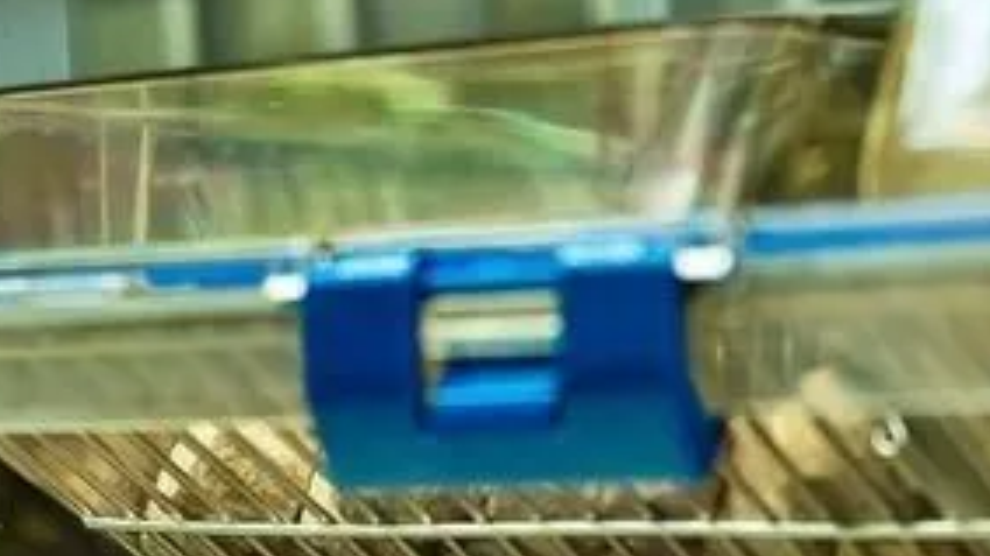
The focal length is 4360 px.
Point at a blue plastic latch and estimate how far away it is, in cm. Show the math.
Location: (505, 365)
Edge pixels: (306, 361), (690, 372)
Apparent size = √((690 − 306)² + (372 − 361)²) = 384 px
Actual size ≈ 4.9 cm
Distance = focal length × actual size / apparent size = 4360 × 4.9 / 384 = 55.6 cm
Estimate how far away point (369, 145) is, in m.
0.611
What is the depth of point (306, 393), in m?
0.565
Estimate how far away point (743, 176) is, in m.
0.573
